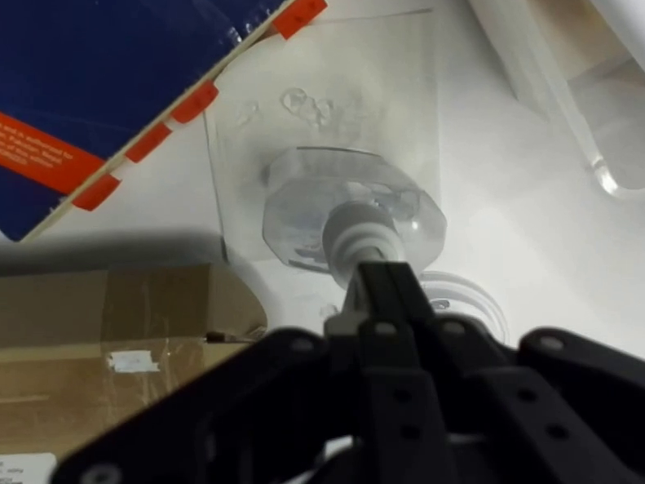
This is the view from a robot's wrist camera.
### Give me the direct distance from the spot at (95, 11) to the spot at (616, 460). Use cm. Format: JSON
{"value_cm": 26.1}

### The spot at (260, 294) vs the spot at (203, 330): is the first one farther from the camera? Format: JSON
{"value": true}

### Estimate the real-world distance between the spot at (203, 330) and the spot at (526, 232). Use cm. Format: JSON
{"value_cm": 19.3}

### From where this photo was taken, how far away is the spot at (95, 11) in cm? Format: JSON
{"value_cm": 25.9}

